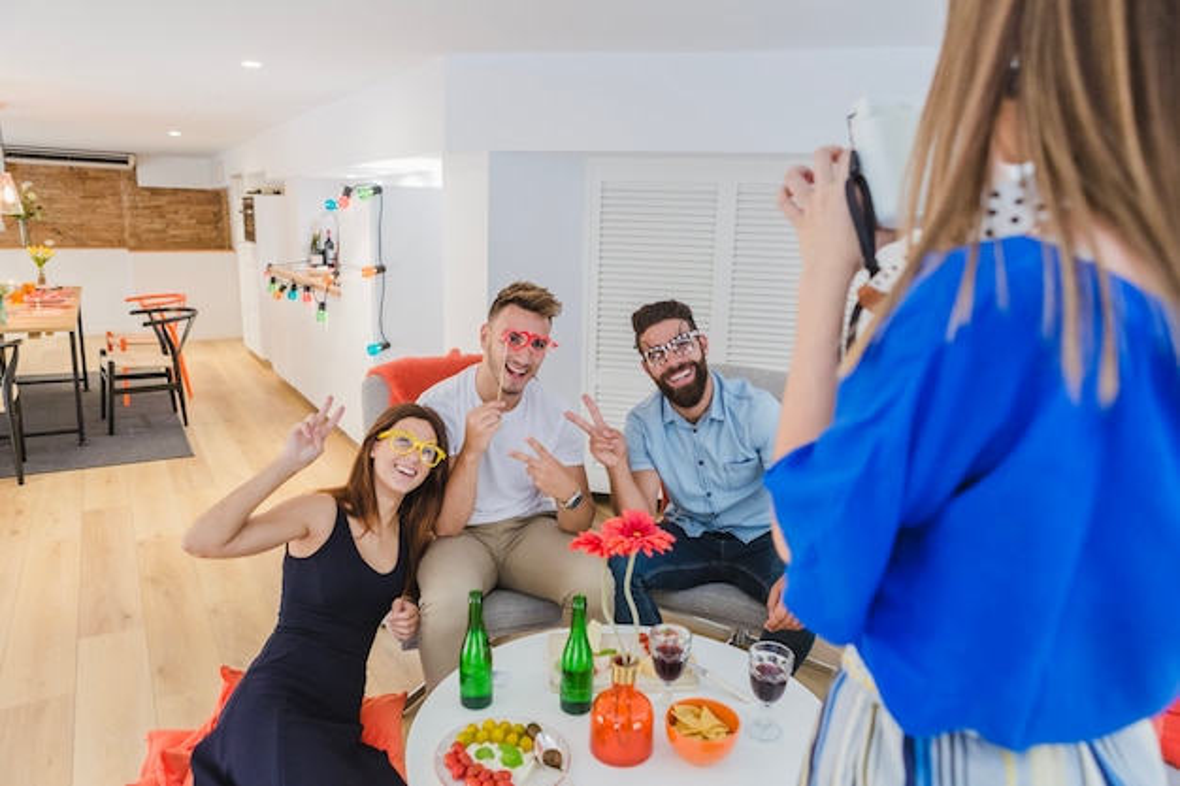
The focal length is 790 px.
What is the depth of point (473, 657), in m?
1.604
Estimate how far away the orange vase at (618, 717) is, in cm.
144.0
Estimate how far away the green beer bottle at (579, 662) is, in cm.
158.6
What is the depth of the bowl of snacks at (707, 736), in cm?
145.4
